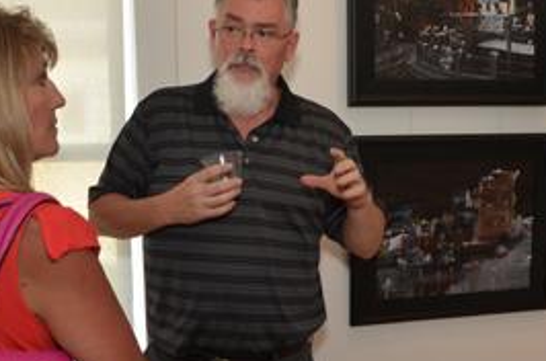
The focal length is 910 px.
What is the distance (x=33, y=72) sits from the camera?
150cm

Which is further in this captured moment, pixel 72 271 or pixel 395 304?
pixel 395 304

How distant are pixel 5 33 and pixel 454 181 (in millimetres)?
1864

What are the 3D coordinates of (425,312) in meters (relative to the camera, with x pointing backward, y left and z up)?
(-3.02, -0.52, -0.45)

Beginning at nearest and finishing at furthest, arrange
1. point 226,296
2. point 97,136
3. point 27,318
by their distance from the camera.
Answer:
point 27,318 → point 226,296 → point 97,136

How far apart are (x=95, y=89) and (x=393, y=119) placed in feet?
3.11

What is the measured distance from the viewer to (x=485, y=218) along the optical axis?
121 inches

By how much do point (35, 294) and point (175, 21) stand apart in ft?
5.21

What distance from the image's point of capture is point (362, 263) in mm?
2928

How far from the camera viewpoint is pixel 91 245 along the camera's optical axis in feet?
4.54

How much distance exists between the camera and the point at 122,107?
2859 millimetres

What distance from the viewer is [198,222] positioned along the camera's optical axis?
2.39 metres

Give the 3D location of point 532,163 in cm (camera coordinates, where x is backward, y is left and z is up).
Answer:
(-310, -90, 6)

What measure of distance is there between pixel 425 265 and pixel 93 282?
1.82 metres

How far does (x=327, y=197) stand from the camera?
2.57 metres

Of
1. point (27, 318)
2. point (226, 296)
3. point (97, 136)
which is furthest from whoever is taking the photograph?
point (97, 136)

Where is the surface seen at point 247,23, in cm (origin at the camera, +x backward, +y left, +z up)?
(-246, 7, 42)

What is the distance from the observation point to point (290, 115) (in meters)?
2.50

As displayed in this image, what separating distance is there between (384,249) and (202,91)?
86 centimetres

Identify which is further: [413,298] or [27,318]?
[413,298]

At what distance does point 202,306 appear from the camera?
2.38 metres

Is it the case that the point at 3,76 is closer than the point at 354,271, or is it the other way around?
the point at 3,76

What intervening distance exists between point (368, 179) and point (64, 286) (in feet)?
5.60
